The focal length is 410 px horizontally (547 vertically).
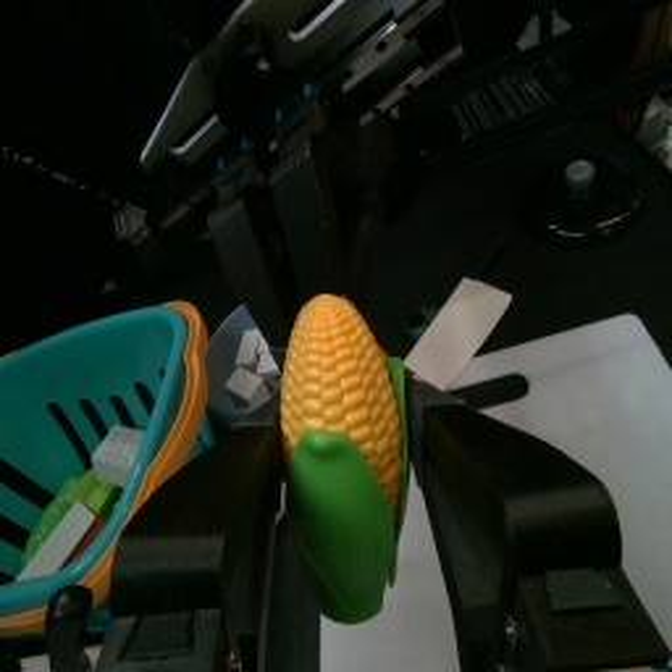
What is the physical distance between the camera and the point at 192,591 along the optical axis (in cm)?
7.0

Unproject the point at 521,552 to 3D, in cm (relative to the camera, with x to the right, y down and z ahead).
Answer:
(3.2, 2.8, 7.1)

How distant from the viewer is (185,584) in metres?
0.070

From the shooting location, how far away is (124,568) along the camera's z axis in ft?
0.229

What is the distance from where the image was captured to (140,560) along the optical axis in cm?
7.0

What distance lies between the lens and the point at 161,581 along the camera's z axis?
7.0 cm

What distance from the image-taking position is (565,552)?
72 millimetres

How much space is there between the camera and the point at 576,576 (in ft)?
0.236

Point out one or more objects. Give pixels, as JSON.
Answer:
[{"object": "corn", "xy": [342, 400]}]

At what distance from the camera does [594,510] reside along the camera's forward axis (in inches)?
2.87
